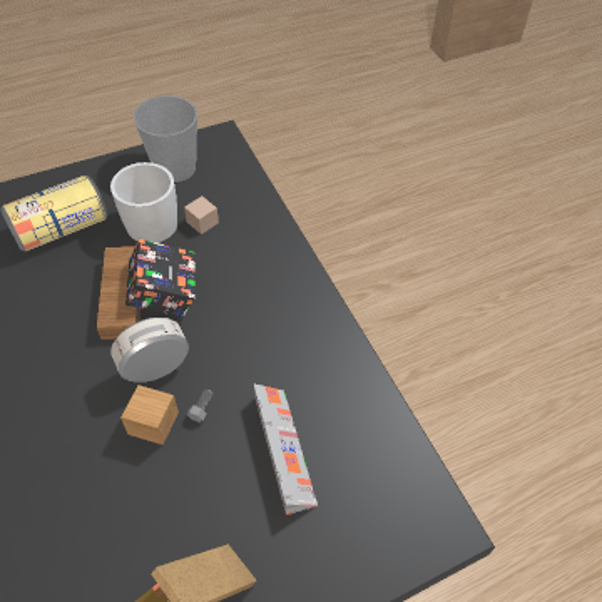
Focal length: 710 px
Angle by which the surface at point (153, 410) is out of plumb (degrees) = 89
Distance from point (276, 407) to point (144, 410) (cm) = 15.0
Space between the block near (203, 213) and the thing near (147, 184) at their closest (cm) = 1.0
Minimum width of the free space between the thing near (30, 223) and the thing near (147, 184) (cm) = 1.7
